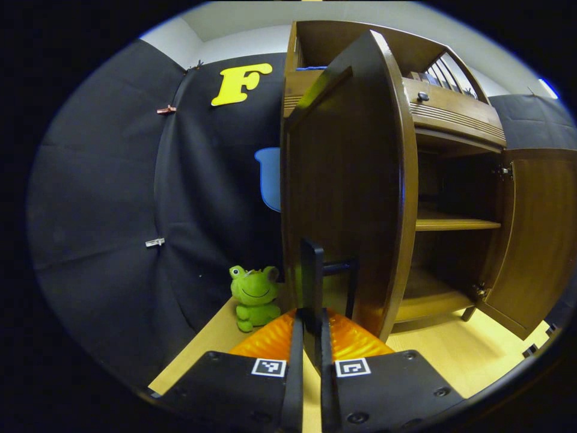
- Check whether the camera can see a green frog toy.
- Yes
- The surface at column 281, row 301 and the surface at column 395, row 295: which one is nearer to the camera?
- The surface at column 395, row 295
- I'm trying to tell which is farther from the camera, the surface at column 417, row 132 or the surface at column 225, row 125.
- The surface at column 225, row 125
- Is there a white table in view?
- No
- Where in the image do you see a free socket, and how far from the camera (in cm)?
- I can't answer that: there isn't a free socket in the photo.
